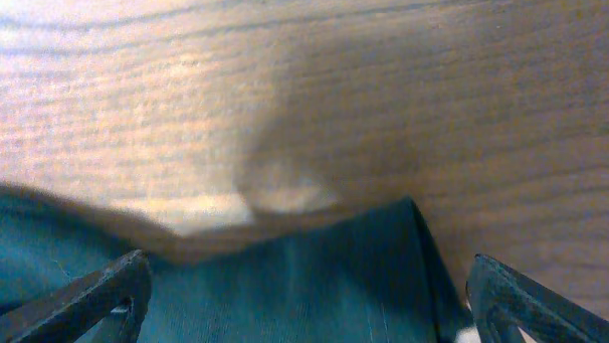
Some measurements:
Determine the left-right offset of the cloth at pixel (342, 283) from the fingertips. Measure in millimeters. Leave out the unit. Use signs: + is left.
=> -11
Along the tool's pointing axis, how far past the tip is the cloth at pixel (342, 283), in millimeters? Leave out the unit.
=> 8
